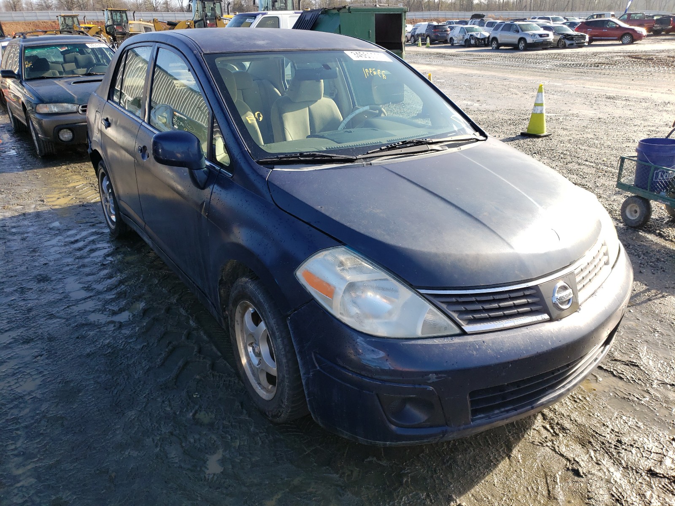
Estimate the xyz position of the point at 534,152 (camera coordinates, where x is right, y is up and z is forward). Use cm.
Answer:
(293, 149, 783)

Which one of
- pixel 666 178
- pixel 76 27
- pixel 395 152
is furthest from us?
pixel 76 27

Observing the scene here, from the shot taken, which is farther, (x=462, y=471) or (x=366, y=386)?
(x=462, y=471)

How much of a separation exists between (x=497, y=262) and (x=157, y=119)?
243 centimetres

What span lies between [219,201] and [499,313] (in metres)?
1.46

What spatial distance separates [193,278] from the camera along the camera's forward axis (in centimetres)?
320

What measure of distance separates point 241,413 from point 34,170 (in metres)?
6.89

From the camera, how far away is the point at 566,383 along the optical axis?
223 cm

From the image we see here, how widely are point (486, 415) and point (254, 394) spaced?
1.16 meters

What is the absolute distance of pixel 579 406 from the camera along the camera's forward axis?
8.89 feet

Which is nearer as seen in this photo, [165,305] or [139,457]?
[139,457]

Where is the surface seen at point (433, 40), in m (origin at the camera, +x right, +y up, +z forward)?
(7.71, 17.09, 42.19)

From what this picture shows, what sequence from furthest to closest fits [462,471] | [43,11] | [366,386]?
[43,11] → [462,471] → [366,386]

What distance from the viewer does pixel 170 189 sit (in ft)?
10.4

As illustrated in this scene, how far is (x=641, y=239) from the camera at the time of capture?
482 centimetres

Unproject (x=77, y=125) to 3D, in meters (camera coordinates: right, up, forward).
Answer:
(-3.94, 1.93, 7.97)

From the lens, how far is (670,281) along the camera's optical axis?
4.03 m

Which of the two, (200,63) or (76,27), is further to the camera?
(76,27)

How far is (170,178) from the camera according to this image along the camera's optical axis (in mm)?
3160

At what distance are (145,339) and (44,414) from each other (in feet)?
2.52

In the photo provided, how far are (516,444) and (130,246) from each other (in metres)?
3.80

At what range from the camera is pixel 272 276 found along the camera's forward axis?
7.37 feet

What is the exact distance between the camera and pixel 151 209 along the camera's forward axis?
11.9 feet
